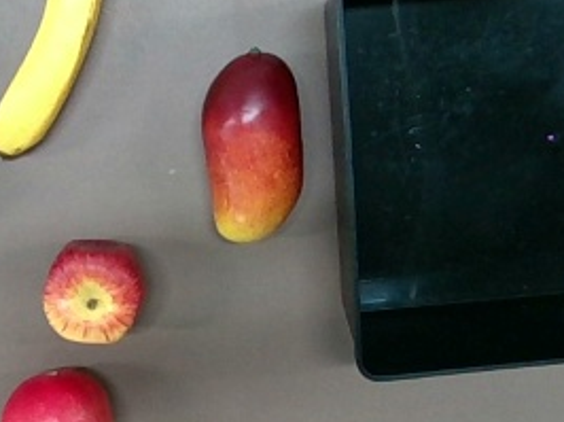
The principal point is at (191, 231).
**How many inches is the apple from the camera along each axis? The axes are x right, y down, z forward; give signed x, y, z.**
(-2.4, 1.5, 20.3)

